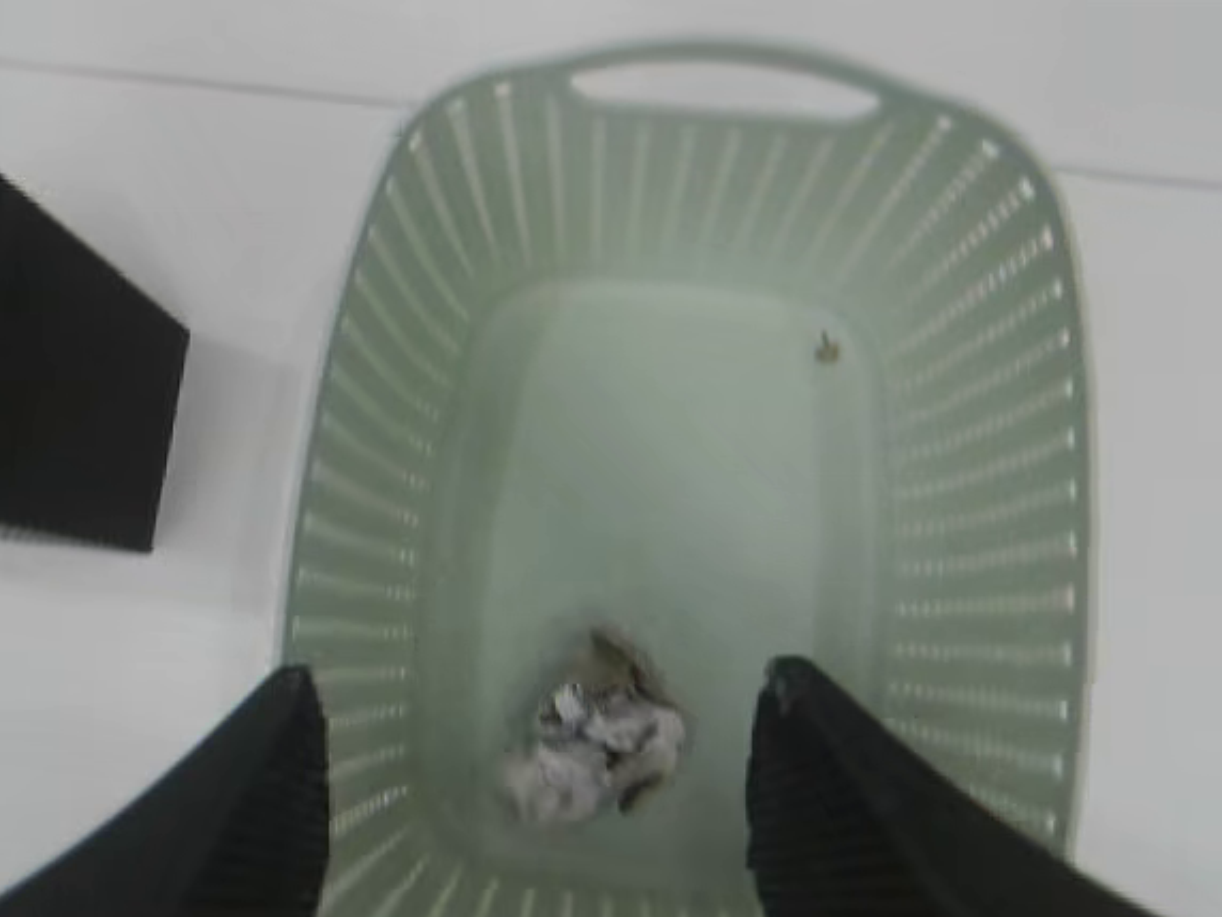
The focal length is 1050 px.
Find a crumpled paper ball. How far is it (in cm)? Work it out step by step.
Location: (592, 749)
Opposite edges: (546, 826), (652, 672)
Size in pixels = √((652 - 546)² + (826 - 672)²) = 187 px
Real size ≈ 4.9 cm
Distance = focal length · real size / size in pixels = 1050 · 4.9 / 187 = 27.5 cm
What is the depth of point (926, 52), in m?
0.315
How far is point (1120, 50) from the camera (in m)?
0.312
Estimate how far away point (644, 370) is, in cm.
30.2
